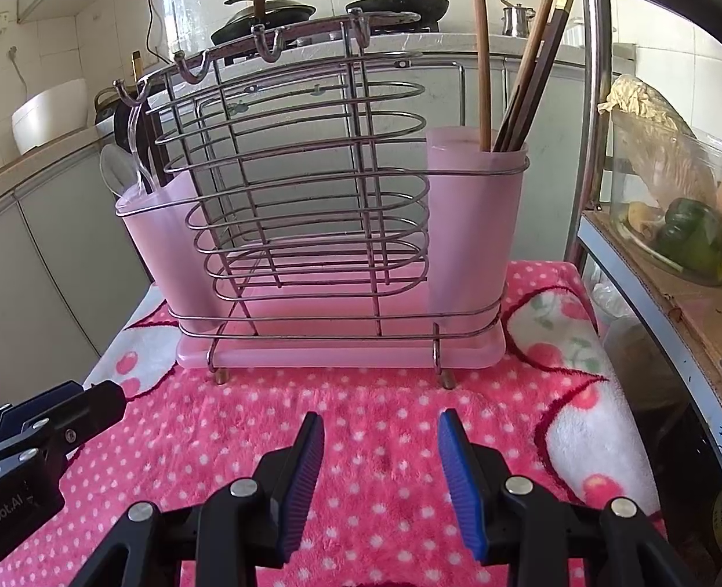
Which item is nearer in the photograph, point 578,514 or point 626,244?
point 578,514

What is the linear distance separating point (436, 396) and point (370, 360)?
5.4 centimetres

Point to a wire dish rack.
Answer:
(300, 191)

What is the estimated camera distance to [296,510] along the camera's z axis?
77 mm

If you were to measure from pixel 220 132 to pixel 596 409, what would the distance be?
3.219 feet

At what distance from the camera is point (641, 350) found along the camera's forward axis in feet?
1.39

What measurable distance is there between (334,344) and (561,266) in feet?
0.86

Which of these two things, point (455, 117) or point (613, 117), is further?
point (455, 117)

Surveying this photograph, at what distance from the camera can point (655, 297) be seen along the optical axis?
10.46 inches

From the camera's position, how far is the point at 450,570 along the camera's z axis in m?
0.14

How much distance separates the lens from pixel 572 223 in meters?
0.46

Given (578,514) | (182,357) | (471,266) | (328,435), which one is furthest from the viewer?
(182,357)

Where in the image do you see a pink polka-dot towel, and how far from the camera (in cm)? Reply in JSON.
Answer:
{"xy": [386, 411], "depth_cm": 24.1}

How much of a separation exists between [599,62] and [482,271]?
375mm

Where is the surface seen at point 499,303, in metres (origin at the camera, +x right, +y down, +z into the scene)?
(0.092, 0.005, 0.226)

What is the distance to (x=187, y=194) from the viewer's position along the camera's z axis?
0.22 meters

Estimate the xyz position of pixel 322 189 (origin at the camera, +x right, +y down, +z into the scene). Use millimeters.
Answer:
(-103, -277, 925)

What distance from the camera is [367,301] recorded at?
10.91 inches

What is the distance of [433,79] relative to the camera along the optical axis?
73.6 cm
